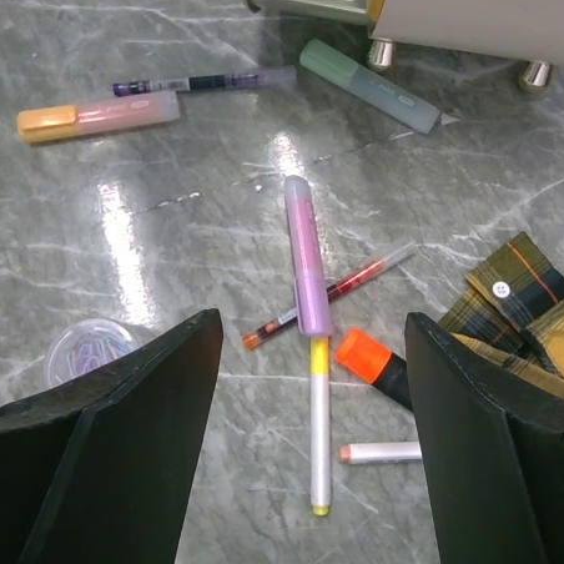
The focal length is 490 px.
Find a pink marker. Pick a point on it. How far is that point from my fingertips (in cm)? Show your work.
Where the fingertips would meet: pixel (310, 322), depth ≈ 14.9 cm
Pink marker: pixel (50, 124), depth ≈ 35.6 cm
Ahead = object depth − fingertip depth = 35.6 − 14.9 = 20.7 cm
Right of the fingertips ≈ -19.8 cm
Down from the fingertips ≈ -11.9 cm
Total distance = √(ahead² + right² + down²) = √(20.7² + (-19.8)² + (-11.9)²) = 31.0 cm
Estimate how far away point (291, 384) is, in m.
0.35
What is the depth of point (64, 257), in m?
0.35
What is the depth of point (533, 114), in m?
0.40
